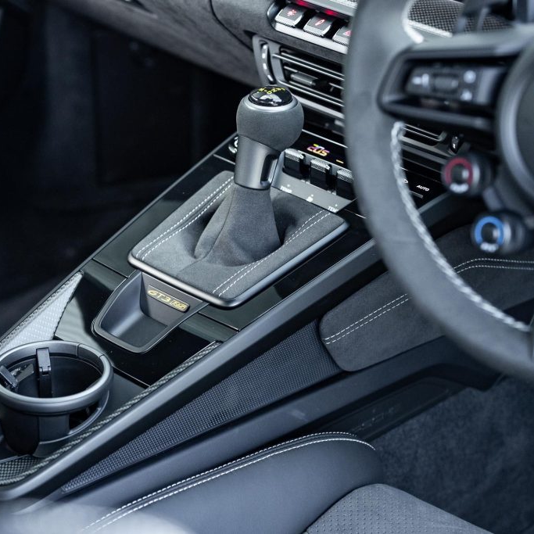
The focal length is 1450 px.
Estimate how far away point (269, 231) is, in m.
1.129
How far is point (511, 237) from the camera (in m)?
0.892
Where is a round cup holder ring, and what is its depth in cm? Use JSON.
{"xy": [48, 392], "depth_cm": 105.9}
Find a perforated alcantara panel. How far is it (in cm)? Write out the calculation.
Location: (226, 400)
Endpoints: (65, 489), (322, 347)
Size in the image = √((322 − 65)² + (489 − 347)²) = 294 px
Physical size ≈ 22.0 cm
Depth = focal length × physical size ÷ size in the image = 1450 × 22.0 ÷ 294 = 108.5 cm
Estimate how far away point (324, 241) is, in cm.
110.7
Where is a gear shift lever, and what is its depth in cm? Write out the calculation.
Location: (241, 215)
Endpoints: (191, 294), (302, 106)
Size in the image = √((302 − 191)² + (294 − 106)²) = 218 px
Physical size ≈ 16.8 cm
Depth = focal length × physical size ÷ size in the image = 1450 × 16.8 ÷ 218 = 111.7 cm
